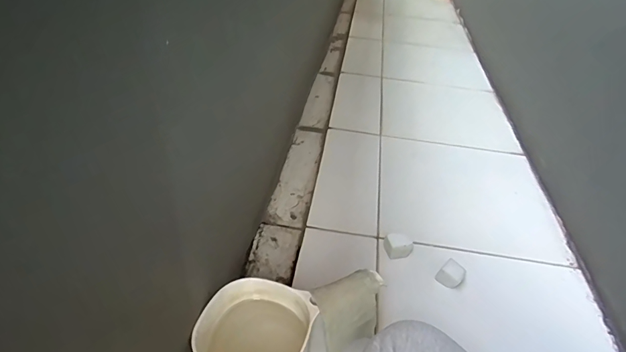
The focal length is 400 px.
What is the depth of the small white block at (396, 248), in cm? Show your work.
Opposite edges: (383, 246), (413, 246)
Real size ≈ 5.8 cm
Apparent size = 413 − 383 = 30 px
Distance from the camera = focal length × real size ÷ apparent size = 400 × 5.8 ÷ 30 = 77.3 cm
